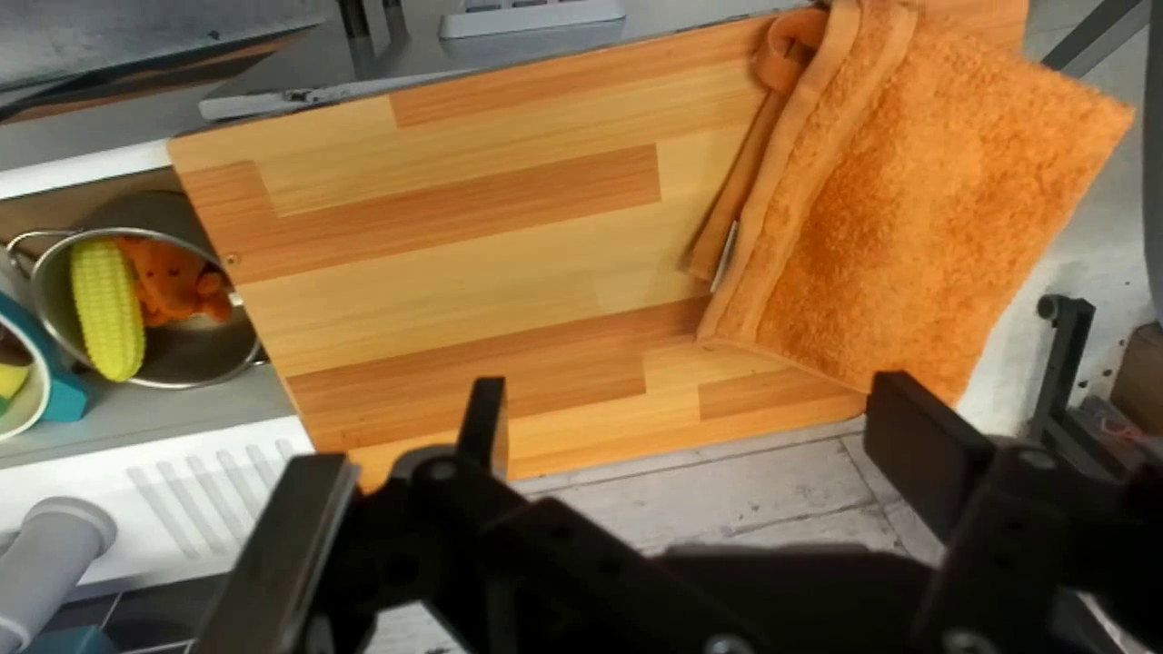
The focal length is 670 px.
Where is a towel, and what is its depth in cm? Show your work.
Position in the image: (939, 146)
Edges: (821, 374), (980, 42)
Span in pixels = √((980 − 821)² + (374 − 42)²) = 368 px
True span ≈ 17.1 cm
Depth = focal length × true span / span in pixels = 670 × 17.1 / 368 = 31.1 cm
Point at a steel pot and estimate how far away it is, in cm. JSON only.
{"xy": [200, 351], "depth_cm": 43.0}
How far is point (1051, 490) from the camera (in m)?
0.11
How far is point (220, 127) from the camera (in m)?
0.30
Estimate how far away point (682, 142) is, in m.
0.32
